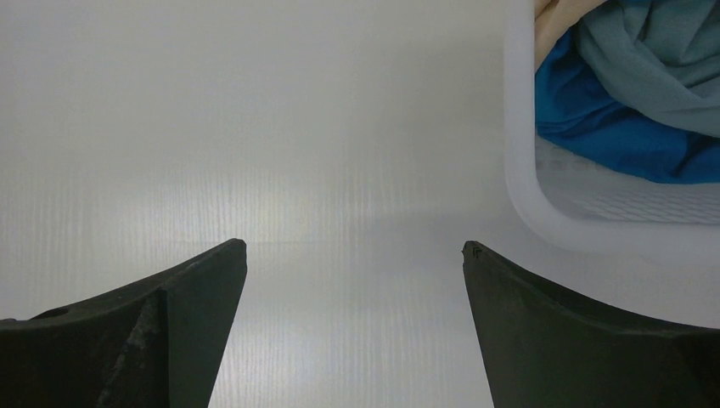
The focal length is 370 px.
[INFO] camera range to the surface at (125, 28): 27.3 centimeters
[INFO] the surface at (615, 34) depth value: 16.2 centimeters
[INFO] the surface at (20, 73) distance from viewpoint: 27.5 centimeters
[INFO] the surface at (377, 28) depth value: 27.0 centimeters
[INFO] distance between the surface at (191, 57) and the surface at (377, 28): 14.0 centimeters
